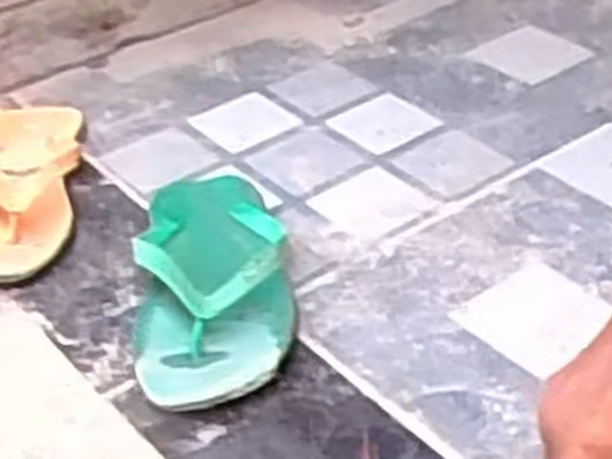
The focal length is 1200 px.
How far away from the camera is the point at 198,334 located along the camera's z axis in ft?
2.40

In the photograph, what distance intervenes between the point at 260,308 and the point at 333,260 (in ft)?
0.24

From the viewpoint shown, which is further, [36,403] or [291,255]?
[291,255]

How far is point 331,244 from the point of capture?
81.5cm

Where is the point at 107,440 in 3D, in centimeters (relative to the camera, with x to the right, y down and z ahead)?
(-11.2, 11.9, 69.5)

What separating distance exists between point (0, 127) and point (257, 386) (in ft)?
1.17

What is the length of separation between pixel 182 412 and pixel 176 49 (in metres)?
0.44

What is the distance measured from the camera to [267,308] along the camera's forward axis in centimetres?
75.1

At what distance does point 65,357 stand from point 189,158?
225mm

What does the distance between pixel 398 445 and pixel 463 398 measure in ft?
0.17

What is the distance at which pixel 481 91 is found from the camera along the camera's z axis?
96.7 centimetres

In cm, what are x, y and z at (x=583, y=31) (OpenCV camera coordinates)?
(24.6, -17.5, 104.3)

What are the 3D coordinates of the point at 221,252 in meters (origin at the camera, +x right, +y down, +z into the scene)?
(-0.055, 0.015, 0.790)

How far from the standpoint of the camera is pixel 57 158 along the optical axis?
0.87m

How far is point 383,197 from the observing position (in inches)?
33.80

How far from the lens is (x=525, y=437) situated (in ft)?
2.21

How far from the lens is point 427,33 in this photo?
3.454 feet

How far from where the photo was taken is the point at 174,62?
103.1cm

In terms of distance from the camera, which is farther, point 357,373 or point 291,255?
point 291,255

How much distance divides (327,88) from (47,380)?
0.36m
